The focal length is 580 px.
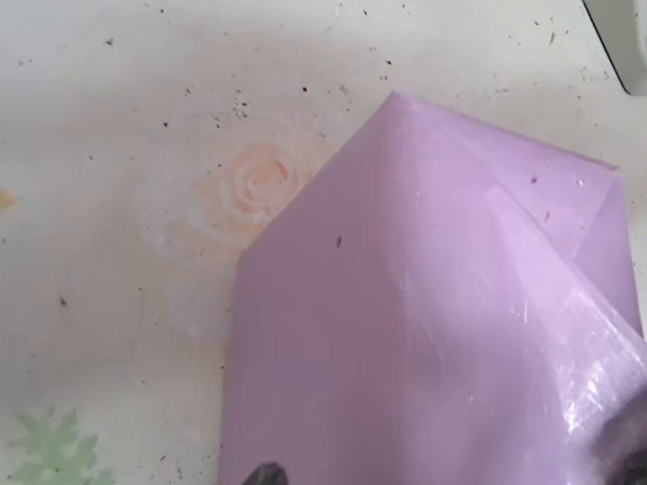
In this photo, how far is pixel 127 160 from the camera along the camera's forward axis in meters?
0.25

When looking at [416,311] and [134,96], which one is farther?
[134,96]

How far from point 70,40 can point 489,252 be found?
0.20 metres

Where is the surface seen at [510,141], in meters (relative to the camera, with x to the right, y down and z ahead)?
(0.046, -0.023, 0.136)

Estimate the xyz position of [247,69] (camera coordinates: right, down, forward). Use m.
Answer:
(-0.032, -0.074, 0.273)

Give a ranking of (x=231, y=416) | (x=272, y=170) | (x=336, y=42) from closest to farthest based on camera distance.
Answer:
1. (x=231, y=416)
2. (x=272, y=170)
3. (x=336, y=42)

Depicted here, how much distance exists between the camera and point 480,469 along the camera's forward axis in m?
0.12

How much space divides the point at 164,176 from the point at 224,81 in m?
0.05

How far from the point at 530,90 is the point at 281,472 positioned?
292 millimetres

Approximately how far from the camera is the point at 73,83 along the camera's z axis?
249 mm

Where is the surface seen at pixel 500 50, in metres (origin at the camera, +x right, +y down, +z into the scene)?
(0.108, -0.111, 0.333)

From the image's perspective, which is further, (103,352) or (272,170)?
(272,170)

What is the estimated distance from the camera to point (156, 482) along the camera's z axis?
224mm

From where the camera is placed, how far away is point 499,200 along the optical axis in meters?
0.13

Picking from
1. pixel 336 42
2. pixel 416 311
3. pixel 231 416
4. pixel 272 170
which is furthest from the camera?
pixel 336 42

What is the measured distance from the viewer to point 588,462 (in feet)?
0.40

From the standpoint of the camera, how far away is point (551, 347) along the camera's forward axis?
0.12 meters

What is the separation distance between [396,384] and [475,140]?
0.05 meters

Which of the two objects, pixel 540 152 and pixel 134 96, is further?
pixel 134 96

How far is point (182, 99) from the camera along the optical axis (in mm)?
260

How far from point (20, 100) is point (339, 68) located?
12.9 cm

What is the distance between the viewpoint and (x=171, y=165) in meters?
0.25

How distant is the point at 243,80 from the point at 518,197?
0.565 feet
